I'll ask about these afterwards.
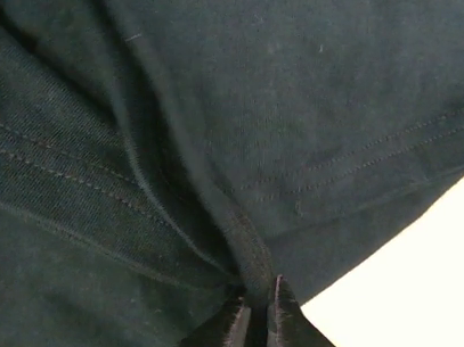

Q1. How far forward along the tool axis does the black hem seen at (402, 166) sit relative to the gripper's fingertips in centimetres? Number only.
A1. 4.8

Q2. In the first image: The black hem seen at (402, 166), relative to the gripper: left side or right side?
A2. right

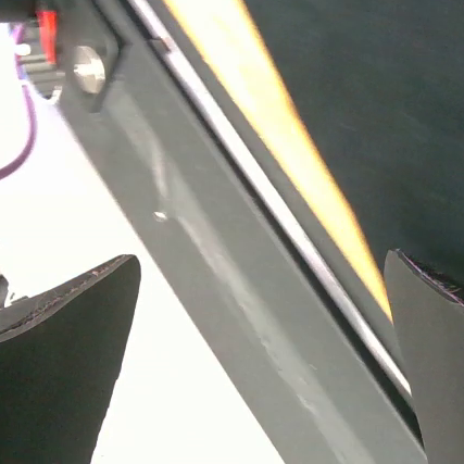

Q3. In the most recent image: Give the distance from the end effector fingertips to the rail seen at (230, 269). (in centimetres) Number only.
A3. 11.6

